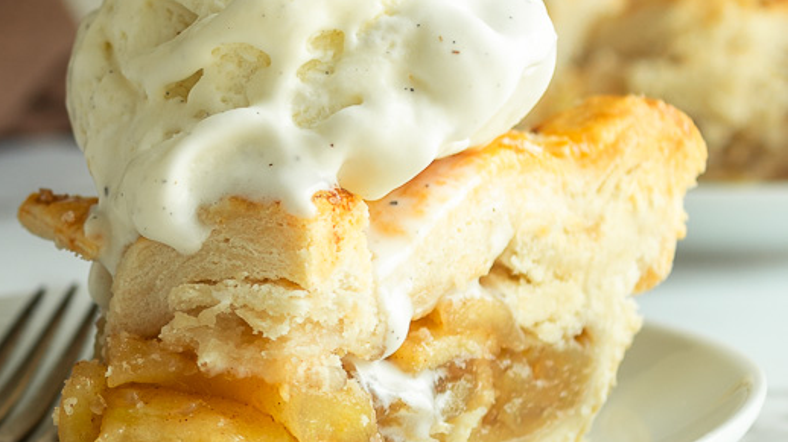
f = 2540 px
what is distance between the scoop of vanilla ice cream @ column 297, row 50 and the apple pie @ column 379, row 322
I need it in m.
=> roughly 0.042 meters
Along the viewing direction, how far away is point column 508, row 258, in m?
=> roughly 0.405 meters
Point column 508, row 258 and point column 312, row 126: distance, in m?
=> roughly 0.048 meters
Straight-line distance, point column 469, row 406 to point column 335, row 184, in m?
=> roughly 0.048 meters
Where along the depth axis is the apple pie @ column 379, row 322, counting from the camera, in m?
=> roughly 0.379 meters
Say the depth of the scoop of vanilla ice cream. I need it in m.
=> roughly 0.376 meters
